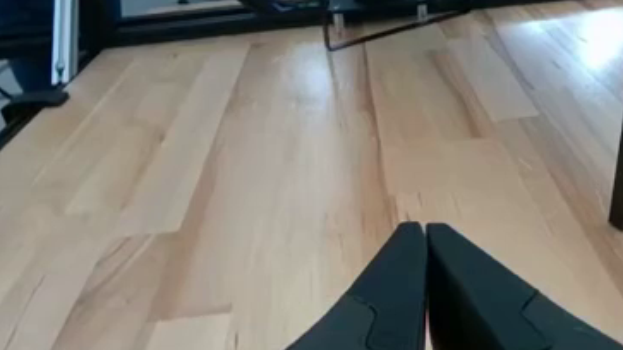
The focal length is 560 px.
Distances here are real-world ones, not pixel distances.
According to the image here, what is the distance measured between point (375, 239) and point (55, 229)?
0.219 m

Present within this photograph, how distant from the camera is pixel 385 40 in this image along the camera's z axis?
0.633 meters

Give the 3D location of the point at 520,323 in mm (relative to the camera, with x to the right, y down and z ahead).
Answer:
(25, 18, 64)

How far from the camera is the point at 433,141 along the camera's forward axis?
1.389ft

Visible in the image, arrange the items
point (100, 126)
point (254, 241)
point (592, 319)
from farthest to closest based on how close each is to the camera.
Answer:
1. point (100, 126)
2. point (254, 241)
3. point (592, 319)

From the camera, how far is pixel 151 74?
25.20 inches

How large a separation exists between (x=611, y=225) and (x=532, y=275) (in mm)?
67

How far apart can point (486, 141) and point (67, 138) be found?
0.370m

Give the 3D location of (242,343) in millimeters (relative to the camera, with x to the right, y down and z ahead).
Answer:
(-32, 83, 283)

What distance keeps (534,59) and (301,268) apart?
0.349 m

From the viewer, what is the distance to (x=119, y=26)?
75.6cm

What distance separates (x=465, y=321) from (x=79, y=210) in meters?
0.388

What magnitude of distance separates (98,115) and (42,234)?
0.626 ft

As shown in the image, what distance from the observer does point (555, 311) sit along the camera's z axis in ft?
0.220

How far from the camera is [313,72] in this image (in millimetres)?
575

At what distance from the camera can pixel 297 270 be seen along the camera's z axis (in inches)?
12.72

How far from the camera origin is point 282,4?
731 millimetres

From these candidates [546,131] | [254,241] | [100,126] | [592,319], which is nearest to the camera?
[592,319]

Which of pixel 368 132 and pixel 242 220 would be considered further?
pixel 368 132

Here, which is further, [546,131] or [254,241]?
[546,131]

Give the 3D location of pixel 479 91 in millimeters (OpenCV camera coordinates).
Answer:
(152, -75, 485)

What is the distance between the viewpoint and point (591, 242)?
30.0cm
